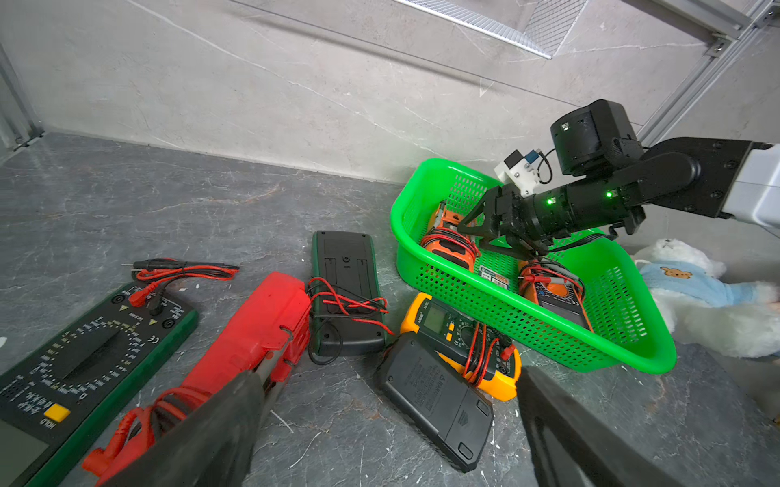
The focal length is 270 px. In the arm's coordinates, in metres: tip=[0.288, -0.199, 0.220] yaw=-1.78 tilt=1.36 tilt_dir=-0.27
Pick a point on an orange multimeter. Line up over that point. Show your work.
Orange multimeter: pixel (448, 248)
Where the gripper would land: below the image
Error right in the image ≈ 0.130 m
Error up in the image ≈ 0.250 m
Image right, in the arm's axes = (cos(yaw), sin(yaw)) = (cos(-1.78), sin(-1.78)) = (-0.208, -0.978)
Image up, in the arm's axes = (-sin(yaw), cos(yaw)) = (0.978, -0.208)
Move = error right × image right + error up × image up = 0.130 × (-0.208, -0.978) + 0.250 × (0.978, -0.208) = (0.217, -0.179) m
New position = tip + move = (0.288, -0.199) + (0.217, -0.179) = (0.505, -0.378) m
Length of the move = √(0.217² + (-0.179)²) = 0.281 m
Lined up before moving (within 0.02 m)? 0.281 ≥ 0.02, so no
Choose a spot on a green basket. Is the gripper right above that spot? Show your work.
Green basket: pixel (507, 307)
Where the gripper would land: below the image
Error right in the image ≈ 0.193 m
Error up in the image ≈ 0.166 m
Image right, in the arm's axes = (cos(yaw), sin(yaw)) = (cos(-1.78), sin(-1.78)) = (-0.208, -0.978)
Image up, in the arm's axes = (-sin(yaw), cos(yaw)) = (0.978, -0.208)
Move = error right × image right + error up × image up = 0.193 × (-0.208, -0.978) + 0.166 × (0.978, -0.208) = (0.122, -0.223) m
New position = tip + move = (0.288, -0.199) + (0.122, -0.223) = (0.410, -0.422) m
Length of the move = √(0.122² + (-0.223)²) = 0.254 m
Lined up (within 0.02 m)? 0.254 ≥ 0.02, so no
